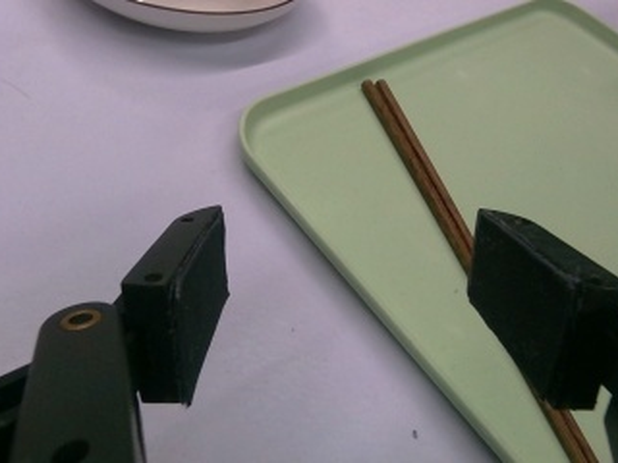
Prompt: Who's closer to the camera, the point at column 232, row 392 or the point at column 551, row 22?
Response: point at column 232, row 392

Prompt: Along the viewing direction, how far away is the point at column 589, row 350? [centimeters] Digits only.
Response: 7.2

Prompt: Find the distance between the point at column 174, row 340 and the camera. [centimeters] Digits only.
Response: 7.2

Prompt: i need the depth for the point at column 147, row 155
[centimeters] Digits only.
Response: 20.9

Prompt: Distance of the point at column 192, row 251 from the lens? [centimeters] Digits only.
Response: 8.2

